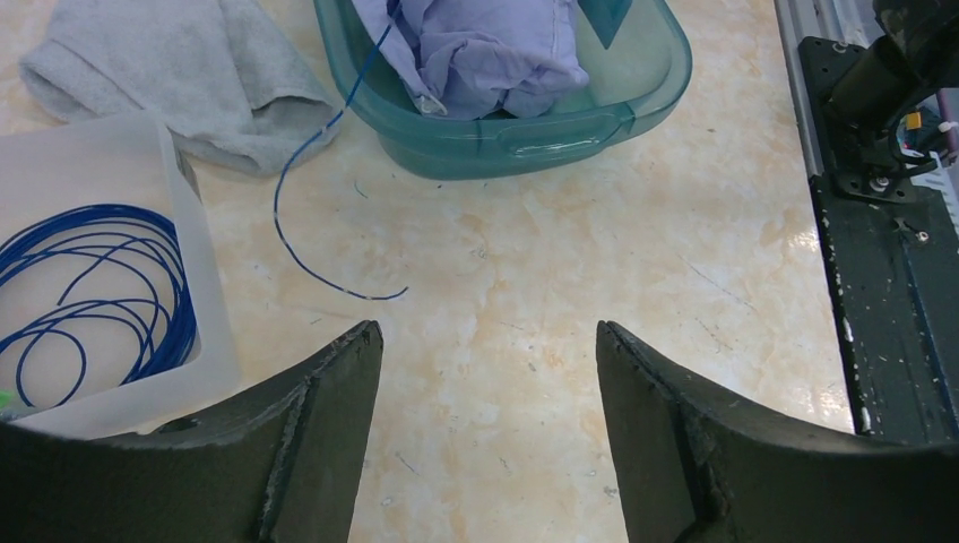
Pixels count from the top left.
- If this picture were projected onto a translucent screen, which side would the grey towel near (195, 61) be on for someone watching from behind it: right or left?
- right
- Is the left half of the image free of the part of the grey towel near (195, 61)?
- no
